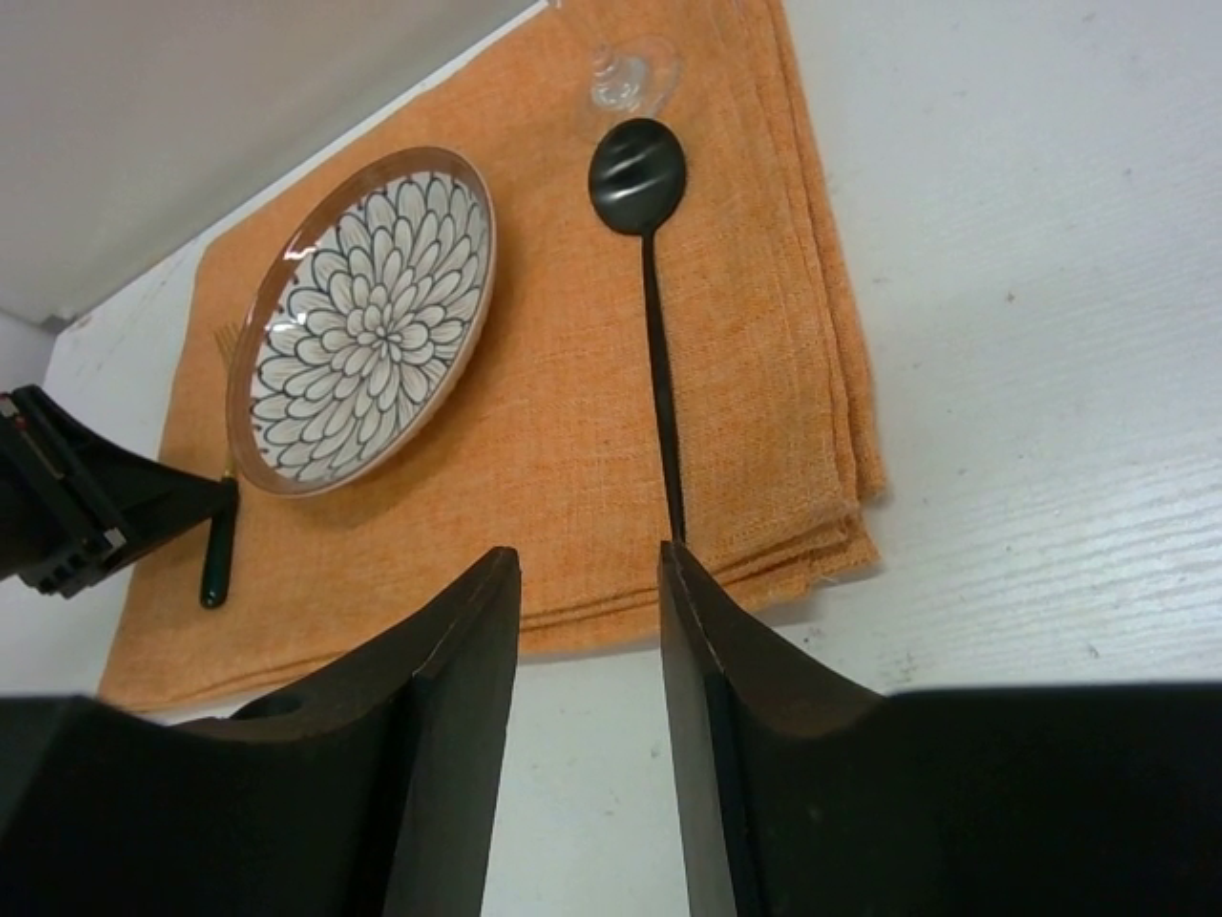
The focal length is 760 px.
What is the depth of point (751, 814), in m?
0.05
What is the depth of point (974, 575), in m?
0.23
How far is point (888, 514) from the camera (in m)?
0.26
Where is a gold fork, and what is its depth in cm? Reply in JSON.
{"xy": [218, 562], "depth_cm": 43.6}
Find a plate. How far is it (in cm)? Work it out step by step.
Pixel: (367, 316)
Opposite edges: (272, 492), (456, 155)
Span in the image = sqrt((456 - 272)**2 + (492 - 155)**2) = 384 px
Real span ~ 20.0 cm
Distance = focal length * real span / span in the image = 760 * 20.0 / 384 = 39.6 cm
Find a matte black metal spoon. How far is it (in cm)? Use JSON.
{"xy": [638, 170], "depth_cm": 33.8}
